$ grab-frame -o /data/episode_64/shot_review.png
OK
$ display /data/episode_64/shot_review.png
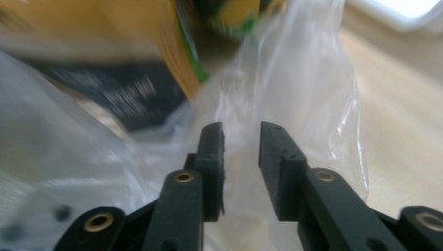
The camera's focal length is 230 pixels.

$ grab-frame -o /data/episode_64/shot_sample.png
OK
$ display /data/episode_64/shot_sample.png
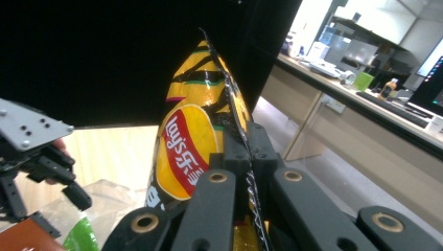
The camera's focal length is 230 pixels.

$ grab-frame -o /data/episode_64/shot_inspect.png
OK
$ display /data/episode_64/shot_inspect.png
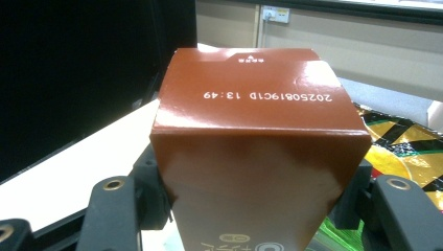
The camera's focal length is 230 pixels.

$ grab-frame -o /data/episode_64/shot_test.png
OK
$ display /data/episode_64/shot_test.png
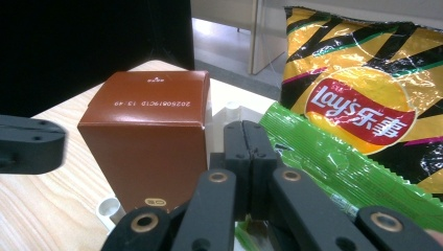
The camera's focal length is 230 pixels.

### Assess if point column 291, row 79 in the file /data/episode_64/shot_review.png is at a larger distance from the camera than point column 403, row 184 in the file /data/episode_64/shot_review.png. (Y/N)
Y.

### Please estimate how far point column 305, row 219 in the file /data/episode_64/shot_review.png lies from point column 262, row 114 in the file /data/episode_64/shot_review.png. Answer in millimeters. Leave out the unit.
111

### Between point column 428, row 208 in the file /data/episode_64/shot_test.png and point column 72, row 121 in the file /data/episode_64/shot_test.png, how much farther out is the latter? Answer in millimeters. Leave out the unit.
293

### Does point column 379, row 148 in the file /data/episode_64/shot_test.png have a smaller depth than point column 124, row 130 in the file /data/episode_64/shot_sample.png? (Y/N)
Y.

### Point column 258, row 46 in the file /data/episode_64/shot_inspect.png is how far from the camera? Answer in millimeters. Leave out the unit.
1638

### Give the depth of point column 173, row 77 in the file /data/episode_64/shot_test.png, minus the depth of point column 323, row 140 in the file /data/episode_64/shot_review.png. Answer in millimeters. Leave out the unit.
-49

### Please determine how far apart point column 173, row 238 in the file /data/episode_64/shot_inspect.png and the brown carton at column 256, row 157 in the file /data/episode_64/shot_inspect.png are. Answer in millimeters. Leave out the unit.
285

